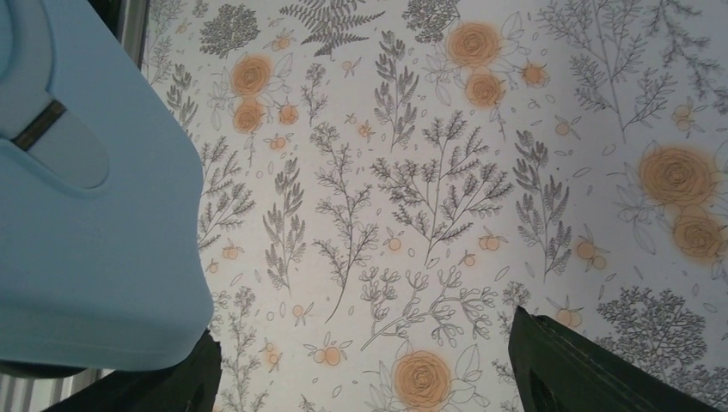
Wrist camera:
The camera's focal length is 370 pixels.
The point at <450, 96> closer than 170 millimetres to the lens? No.
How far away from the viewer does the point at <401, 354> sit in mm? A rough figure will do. 258
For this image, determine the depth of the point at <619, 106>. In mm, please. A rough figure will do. 263
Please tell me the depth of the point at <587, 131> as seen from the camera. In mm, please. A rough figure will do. 263
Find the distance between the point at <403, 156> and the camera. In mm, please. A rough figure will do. 289
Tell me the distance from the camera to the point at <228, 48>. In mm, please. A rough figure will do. 349
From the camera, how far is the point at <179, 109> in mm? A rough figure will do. 346
